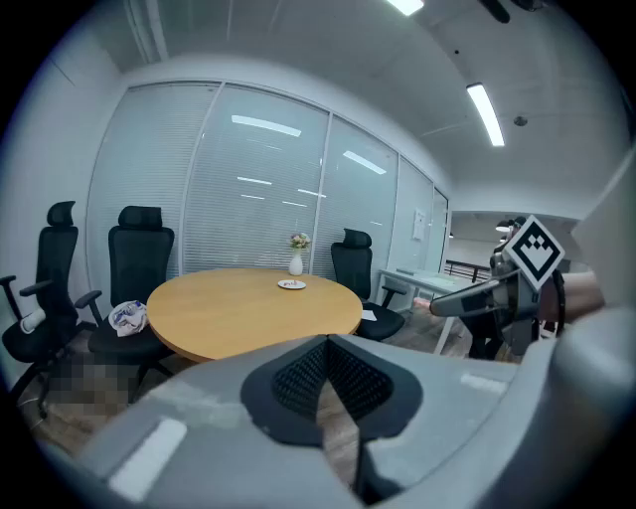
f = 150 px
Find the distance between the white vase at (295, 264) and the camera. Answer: around 103.1 cm
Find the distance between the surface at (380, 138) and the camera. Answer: around 147.9 cm
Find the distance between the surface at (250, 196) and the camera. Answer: around 104.1 cm
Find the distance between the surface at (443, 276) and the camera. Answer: around 155.0 cm
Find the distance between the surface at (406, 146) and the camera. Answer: around 175.6 cm
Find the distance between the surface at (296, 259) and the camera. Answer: around 103.5 cm
